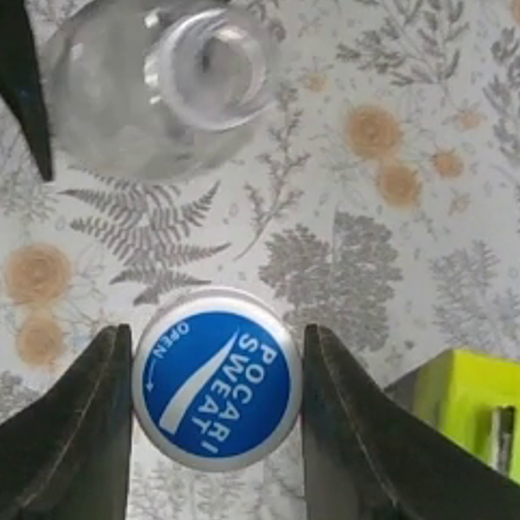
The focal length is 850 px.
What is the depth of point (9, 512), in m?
0.070
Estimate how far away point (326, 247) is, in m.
0.542
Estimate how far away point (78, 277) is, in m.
0.521
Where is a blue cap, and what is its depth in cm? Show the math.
Position in the image: (214, 380)
Edge pixels: (217, 292), (217, 469)
Span in the image = 469 - 292 = 177 px
Physical span ~ 2.8 cm
Depth = focal length * physical span / span in the image = 850 * 2.8 / 177 = 13.4 cm
